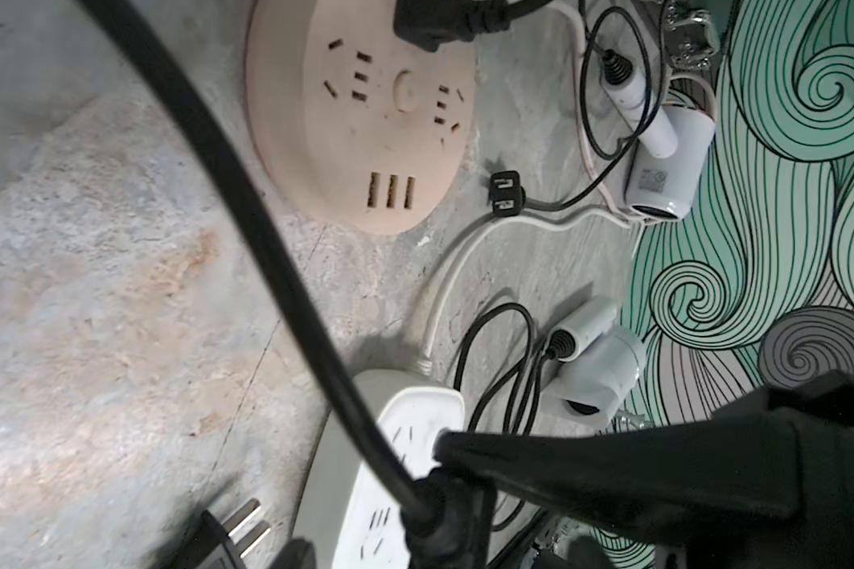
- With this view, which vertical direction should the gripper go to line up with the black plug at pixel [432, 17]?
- Up.
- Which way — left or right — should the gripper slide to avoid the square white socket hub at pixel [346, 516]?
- Right.
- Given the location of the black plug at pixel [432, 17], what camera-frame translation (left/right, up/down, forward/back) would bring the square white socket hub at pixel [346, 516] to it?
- 1.5 in to the right; 7.5 in up; 1.7 in back.
